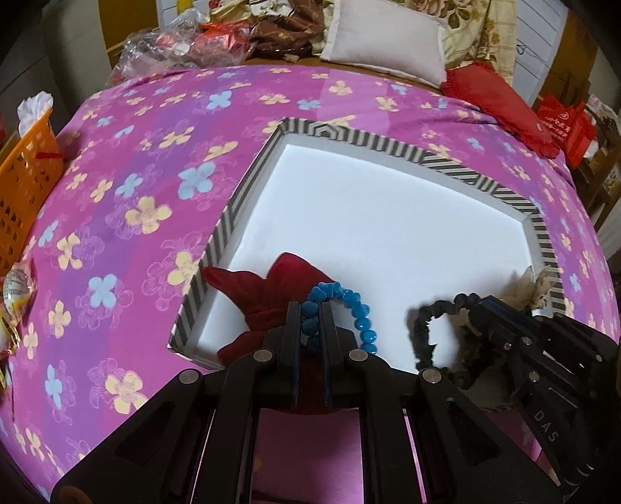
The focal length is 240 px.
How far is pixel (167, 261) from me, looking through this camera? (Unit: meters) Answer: 0.170 meters from the camera.
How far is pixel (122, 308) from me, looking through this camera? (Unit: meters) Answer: 0.147 meters from the camera.
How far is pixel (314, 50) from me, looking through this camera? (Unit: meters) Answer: 0.518 meters from the camera.
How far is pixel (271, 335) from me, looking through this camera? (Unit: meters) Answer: 0.095 meters from the camera.
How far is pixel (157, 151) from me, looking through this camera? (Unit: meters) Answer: 0.238 meters from the camera.
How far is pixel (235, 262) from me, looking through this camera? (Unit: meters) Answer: 0.171 meters from the camera.
